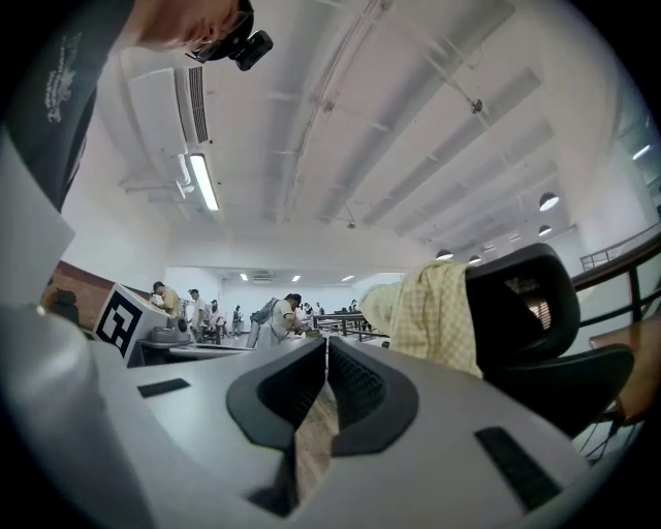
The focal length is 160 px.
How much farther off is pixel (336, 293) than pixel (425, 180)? 2.48 m
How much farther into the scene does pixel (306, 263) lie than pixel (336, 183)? 0.98 m
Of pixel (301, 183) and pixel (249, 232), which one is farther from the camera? pixel (249, 232)
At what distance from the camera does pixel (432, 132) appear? 1.95 m
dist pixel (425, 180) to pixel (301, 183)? 2.66 m
